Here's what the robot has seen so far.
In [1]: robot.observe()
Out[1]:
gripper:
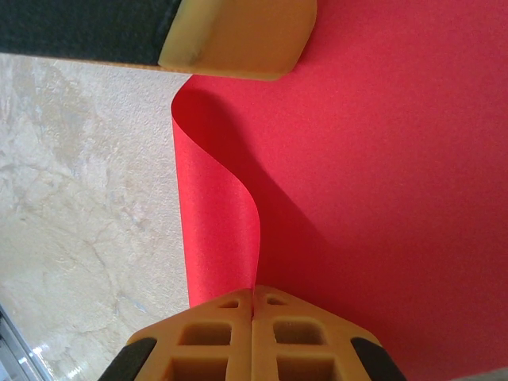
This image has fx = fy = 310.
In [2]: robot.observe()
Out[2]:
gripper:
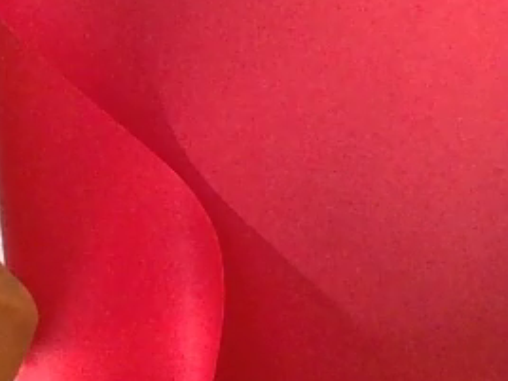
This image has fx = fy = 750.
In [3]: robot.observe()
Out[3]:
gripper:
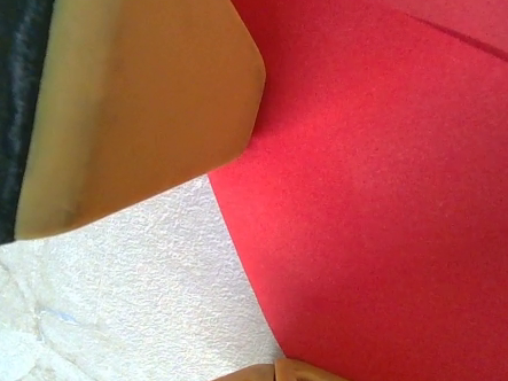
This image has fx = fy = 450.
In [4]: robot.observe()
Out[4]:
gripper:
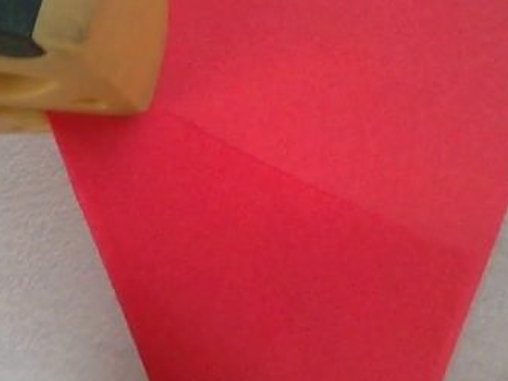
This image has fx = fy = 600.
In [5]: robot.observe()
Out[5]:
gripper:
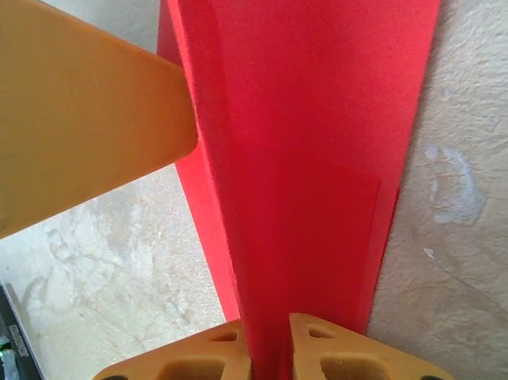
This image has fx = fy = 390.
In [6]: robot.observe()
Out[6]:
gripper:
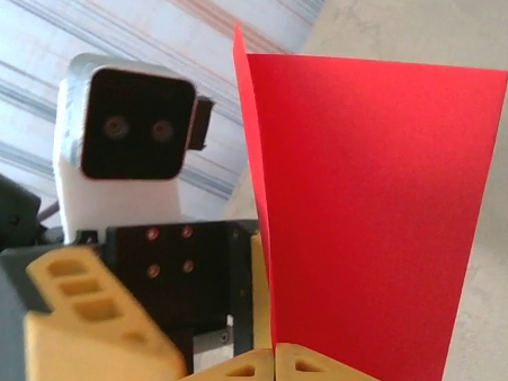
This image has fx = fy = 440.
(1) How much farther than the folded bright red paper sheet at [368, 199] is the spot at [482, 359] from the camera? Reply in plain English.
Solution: The depth gap between the folded bright red paper sheet at [368, 199] and the farther spot at [482, 359] is 13.0 cm.
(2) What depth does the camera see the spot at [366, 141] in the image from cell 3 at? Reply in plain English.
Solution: The distance from the camera to the spot at [366, 141] in the image from cell 3 comes out to 6.5 cm.
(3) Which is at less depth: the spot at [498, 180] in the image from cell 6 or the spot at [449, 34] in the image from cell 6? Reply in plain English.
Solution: Of the two, the spot at [498, 180] in the image from cell 6 and the spot at [449, 34] in the image from cell 6, the one nearest the camera is the spot at [498, 180] in the image from cell 6.
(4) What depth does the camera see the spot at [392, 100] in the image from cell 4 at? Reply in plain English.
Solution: The spot at [392, 100] in the image from cell 4 sits 12.6 cm from the camera.
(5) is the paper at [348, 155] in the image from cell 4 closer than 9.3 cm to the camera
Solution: No
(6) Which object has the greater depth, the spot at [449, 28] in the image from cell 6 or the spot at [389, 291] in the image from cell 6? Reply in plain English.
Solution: Of the spot at [449, 28] in the image from cell 6 and the spot at [389, 291] in the image from cell 6, the one farther from the camera is the spot at [449, 28] in the image from cell 6.
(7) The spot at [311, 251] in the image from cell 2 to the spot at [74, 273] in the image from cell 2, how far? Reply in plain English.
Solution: The actual distance between the spot at [311, 251] in the image from cell 2 and the spot at [74, 273] in the image from cell 2 is close to 3.2 cm.
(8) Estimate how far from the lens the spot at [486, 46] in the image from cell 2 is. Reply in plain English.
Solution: Relative to the camera, the spot at [486, 46] in the image from cell 2 sits at a depth of 6.8 cm.
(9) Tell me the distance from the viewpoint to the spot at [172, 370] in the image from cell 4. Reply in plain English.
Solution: In camera coordinates, the spot at [172, 370] in the image from cell 4 has a depth of 11.8 cm.
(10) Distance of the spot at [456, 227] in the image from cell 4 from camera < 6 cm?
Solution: No
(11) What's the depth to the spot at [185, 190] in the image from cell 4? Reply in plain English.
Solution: The spot at [185, 190] in the image from cell 4 is at a depth of 12.1 cm.
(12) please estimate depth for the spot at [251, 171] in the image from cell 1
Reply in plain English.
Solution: The photo places the spot at [251, 171] in the image from cell 1 at a depth of 8.8 cm.
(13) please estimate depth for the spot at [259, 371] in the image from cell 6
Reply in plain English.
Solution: Relative to the camera, the spot at [259, 371] in the image from cell 6 sits at a depth of 7.8 cm.
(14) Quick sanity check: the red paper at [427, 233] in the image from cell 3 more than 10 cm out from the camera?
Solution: No
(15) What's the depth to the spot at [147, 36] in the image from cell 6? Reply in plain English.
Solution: The spot at [147, 36] in the image from cell 6 has a depth from the camera of 61.0 cm.
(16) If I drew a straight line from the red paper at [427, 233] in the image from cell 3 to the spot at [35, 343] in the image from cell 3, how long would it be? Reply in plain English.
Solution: The distance from the red paper at [427, 233] in the image from cell 3 to the spot at [35, 343] in the image from cell 3 is 13.8 cm.
